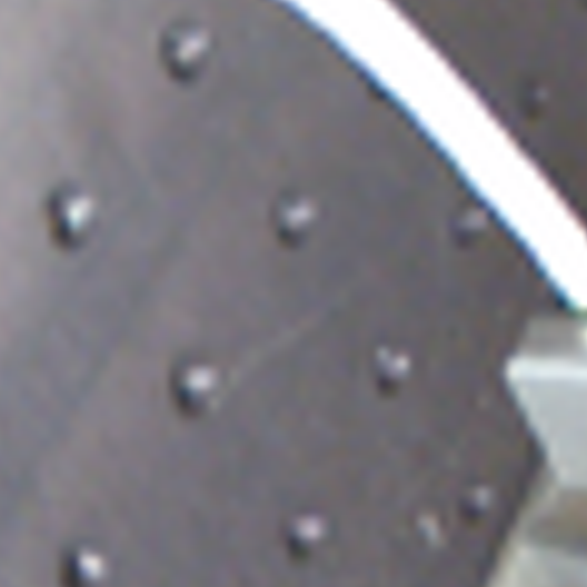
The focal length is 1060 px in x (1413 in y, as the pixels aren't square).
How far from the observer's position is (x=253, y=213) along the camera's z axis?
5.75 inches

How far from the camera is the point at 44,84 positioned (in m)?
0.130

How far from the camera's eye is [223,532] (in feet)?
0.465

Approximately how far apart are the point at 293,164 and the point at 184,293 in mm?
23

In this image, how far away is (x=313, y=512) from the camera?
15.0 cm

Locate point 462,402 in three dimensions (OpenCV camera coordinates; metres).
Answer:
(0.027, 0.013, 0.167)

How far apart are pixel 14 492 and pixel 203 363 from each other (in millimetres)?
29

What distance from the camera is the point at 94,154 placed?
13.3cm

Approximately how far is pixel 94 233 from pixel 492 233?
7.0cm

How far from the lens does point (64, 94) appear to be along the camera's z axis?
0.131 meters

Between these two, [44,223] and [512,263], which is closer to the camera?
[44,223]

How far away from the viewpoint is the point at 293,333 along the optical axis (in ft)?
0.489

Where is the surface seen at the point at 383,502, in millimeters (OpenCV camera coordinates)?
(13, 23, 157)

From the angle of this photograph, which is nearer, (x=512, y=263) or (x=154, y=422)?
(x=154, y=422)

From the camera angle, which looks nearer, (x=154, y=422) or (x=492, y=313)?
(x=154, y=422)

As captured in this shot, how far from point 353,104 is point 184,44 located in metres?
0.029

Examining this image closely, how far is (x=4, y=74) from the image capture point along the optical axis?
127 millimetres

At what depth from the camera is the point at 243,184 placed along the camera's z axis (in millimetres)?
145

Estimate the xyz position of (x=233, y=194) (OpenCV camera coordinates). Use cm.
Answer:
(-0.8, -1.0, 14.4)

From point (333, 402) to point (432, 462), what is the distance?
0.021m
